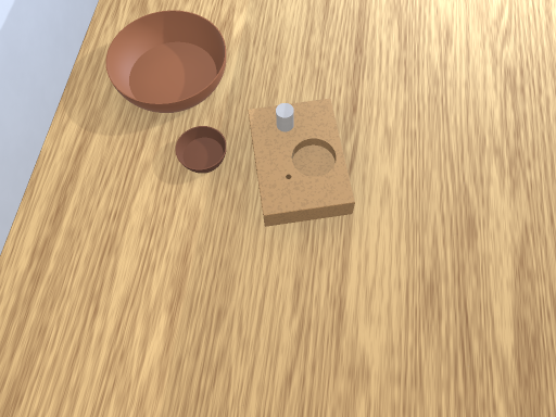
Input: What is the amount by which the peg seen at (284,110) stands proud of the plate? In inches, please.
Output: 0.9 inches.
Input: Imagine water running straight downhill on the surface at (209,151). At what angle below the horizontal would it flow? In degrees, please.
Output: 0°.
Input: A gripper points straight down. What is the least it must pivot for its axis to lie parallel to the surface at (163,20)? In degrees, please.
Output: 12°.
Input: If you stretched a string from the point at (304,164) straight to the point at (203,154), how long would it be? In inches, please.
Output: 4.0 inches.
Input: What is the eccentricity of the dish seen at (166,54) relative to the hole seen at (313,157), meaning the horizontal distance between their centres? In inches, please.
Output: 7.5 inches.
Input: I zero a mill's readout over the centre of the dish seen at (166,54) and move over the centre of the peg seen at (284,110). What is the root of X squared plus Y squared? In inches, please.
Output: 5.8 inches.
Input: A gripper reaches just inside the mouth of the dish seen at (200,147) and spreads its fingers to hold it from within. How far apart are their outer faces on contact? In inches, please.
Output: 1.9 inches.
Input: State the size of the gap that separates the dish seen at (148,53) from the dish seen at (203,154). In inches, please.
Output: 0.9 inches.
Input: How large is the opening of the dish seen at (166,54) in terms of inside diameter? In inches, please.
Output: 4.8 inches.
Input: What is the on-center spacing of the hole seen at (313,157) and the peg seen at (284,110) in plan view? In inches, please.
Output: 1.8 inches.
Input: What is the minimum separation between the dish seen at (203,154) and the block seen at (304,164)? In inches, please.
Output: 1.0 inches.
